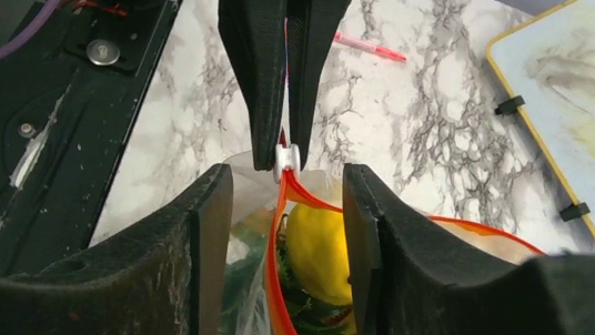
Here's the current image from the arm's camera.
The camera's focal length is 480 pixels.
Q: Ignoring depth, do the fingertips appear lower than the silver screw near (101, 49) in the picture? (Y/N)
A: Y
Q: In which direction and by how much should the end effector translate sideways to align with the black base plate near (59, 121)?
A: 209mm to the left
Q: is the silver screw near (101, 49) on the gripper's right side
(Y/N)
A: N
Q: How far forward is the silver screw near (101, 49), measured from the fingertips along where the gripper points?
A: 260mm
